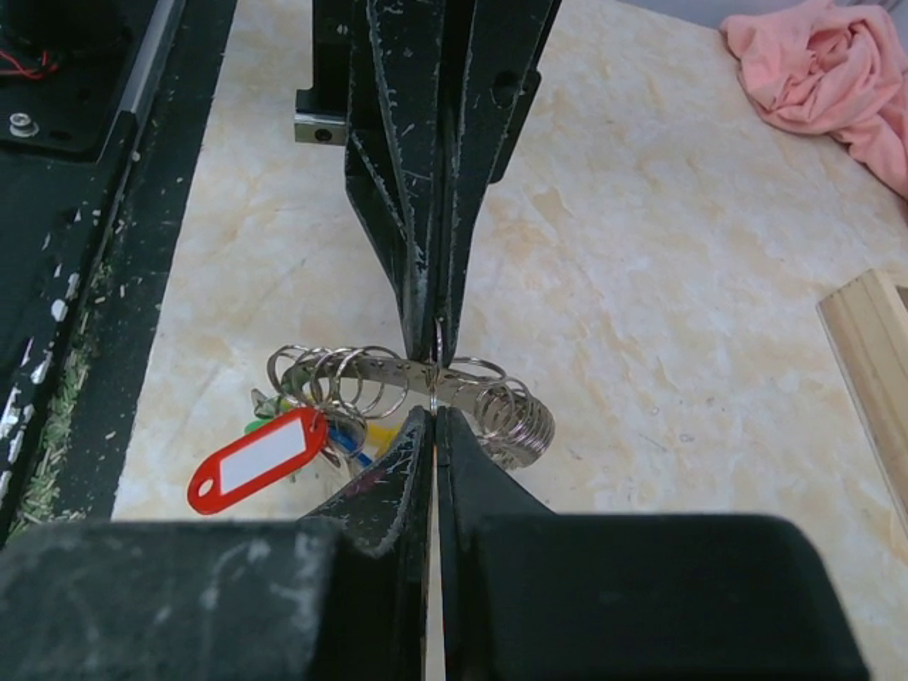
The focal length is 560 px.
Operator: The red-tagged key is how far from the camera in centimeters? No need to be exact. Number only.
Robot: 16
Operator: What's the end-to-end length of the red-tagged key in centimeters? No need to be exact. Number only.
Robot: 5
